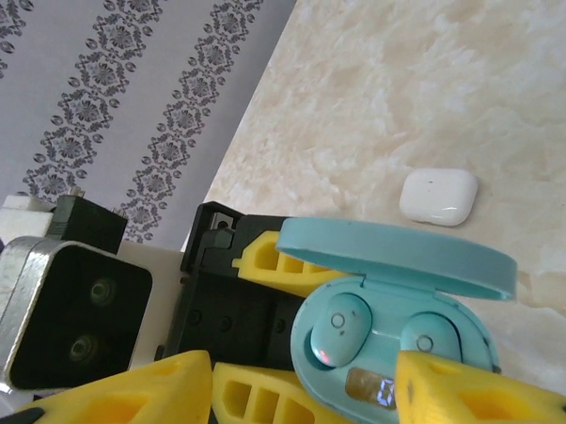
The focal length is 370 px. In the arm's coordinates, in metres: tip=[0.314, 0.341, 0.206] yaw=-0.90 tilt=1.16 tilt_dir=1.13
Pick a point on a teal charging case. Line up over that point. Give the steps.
Teal charging case: at (470, 323)
Going straight down, the gripper lands at: (346, 375)
Error right in the image ≈ 0.033 m
Error up in the image ≈ 0.010 m
Image right, in the arm's axes = (cos(yaw), sin(yaw)) = (cos(-0.90), sin(-0.90)) = (0.622, -0.783)
Image up, in the arm's axes = (-sin(yaw), cos(yaw)) = (0.783, 0.622)
Move = error right × image right + error up × image up = 0.033 × (0.622, -0.783) + 0.010 × (0.783, 0.622) = (0.028, -0.020) m
Goal = tip + move = (0.314, 0.341) + (0.028, -0.020) = (0.342, 0.321) m
Distance to move = √(0.028² + (-0.020)²) = 0.034 m
Already lined up (within 0.02 m)? 0.034 ≥ 0.02, so no
